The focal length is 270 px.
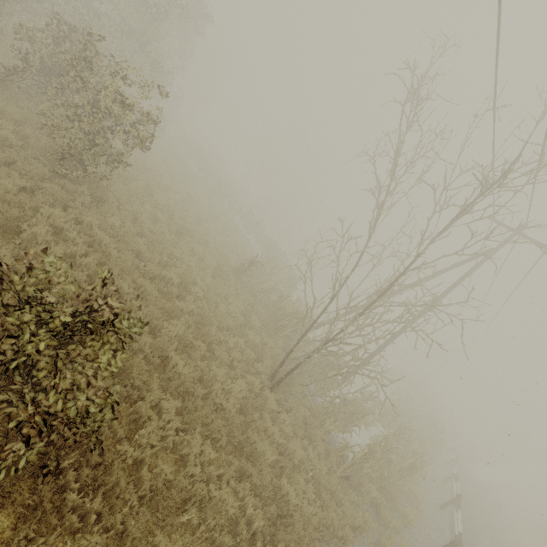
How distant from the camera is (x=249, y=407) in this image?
25.5ft

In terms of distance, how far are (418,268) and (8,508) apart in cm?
946

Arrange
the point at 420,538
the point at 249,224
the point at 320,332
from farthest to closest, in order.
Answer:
the point at 249,224 → the point at 320,332 → the point at 420,538

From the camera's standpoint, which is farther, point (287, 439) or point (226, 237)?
point (226, 237)

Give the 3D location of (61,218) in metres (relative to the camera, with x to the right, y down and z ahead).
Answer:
(-5.46, -1.42, 7.06)

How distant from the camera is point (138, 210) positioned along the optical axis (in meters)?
10.5

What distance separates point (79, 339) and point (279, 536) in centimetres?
519

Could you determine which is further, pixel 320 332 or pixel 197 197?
pixel 320 332

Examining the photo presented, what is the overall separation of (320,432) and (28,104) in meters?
16.1

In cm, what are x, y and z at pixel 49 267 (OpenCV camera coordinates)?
(-268, -7, 326)

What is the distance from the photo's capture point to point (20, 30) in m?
9.09

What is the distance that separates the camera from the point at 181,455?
5.44m

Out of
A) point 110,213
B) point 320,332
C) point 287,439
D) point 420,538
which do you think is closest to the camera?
point 287,439

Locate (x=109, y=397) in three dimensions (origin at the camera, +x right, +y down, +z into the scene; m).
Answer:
(-2.16, 1.63, 3.61)

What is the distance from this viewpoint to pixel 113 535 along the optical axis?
3.89m

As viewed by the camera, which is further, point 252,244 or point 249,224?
point 249,224

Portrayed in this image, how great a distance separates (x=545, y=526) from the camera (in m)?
27.8

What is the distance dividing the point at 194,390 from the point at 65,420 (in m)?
3.61

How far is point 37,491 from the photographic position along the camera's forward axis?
10.8 feet

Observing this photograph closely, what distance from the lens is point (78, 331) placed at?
3604 mm

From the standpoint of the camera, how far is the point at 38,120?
9664 millimetres
